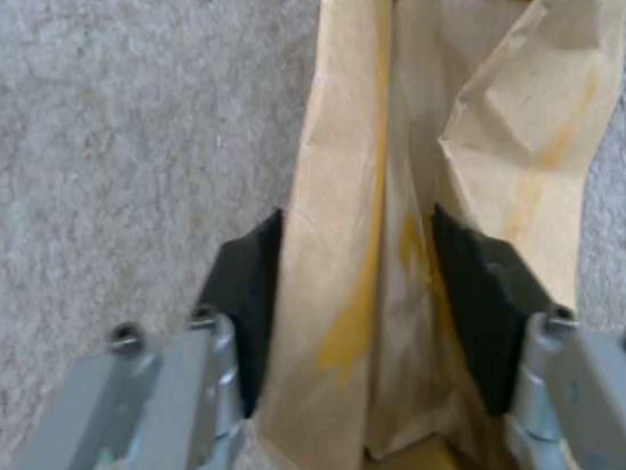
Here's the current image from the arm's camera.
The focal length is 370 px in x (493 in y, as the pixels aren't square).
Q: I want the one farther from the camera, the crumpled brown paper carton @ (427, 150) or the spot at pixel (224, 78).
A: The spot at pixel (224, 78)
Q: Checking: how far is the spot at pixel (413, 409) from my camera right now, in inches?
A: 4.8in
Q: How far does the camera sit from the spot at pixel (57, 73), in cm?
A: 15.9cm
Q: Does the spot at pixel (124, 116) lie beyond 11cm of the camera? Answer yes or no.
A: Yes
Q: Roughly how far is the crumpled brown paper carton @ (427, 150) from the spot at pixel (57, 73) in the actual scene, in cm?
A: 15.3cm
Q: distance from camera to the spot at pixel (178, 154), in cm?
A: 15.6cm
